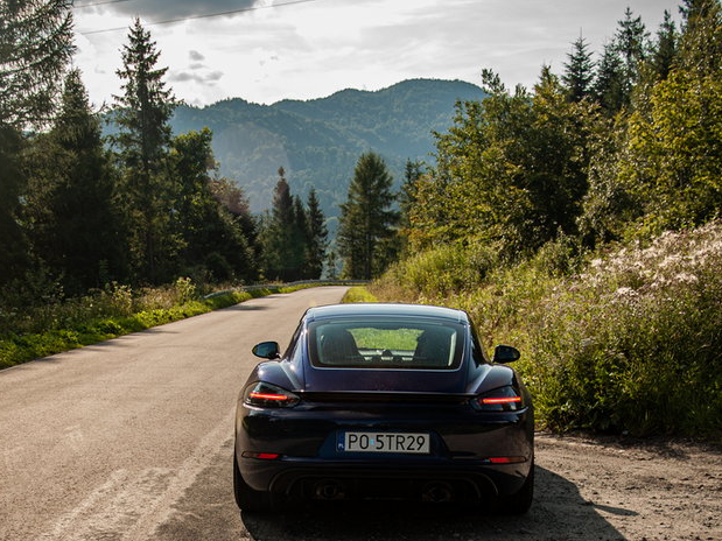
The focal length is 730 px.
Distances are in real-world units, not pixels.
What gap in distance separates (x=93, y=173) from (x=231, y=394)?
132ft

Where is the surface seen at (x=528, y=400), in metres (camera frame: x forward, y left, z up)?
(4.85, -1.12, -0.87)

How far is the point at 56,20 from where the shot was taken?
2664cm

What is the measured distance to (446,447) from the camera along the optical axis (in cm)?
430

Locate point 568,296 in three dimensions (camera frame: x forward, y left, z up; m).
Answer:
(10.22, -2.93, -0.37)

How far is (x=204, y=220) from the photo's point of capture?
68.5m

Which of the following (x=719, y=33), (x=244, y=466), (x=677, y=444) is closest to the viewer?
(x=244, y=466)

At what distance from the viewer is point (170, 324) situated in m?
23.9

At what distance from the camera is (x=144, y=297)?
28.0m

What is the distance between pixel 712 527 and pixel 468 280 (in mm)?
17644

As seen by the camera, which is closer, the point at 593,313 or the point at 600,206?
the point at 593,313

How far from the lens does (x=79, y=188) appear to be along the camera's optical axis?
45.3m

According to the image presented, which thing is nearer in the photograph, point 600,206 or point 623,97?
point 600,206

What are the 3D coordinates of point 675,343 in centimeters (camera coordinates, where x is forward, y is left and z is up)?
(777, -339, -79)

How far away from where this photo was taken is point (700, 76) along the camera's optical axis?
16.8 meters

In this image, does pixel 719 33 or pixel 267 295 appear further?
pixel 267 295

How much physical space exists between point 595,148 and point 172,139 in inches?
1669

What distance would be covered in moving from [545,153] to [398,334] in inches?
458

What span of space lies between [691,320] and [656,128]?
1017 centimetres

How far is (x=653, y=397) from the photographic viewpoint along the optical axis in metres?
7.32

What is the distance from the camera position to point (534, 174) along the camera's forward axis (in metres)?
21.6

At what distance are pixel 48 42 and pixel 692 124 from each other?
71.5 ft

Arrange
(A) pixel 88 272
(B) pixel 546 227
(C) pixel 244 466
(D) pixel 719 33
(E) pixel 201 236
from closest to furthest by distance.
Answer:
(C) pixel 244 466 → (D) pixel 719 33 → (B) pixel 546 227 → (A) pixel 88 272 → (E) pixel 201 236
